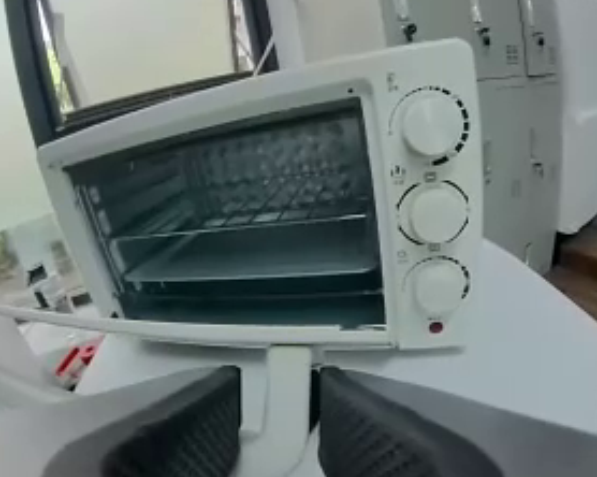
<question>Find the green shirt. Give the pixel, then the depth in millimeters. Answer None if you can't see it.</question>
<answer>None</answer>
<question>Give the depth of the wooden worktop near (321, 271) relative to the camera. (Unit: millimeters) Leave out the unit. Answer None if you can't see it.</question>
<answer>None</answer>
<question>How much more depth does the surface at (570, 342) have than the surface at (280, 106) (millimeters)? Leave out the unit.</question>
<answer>48</answer>
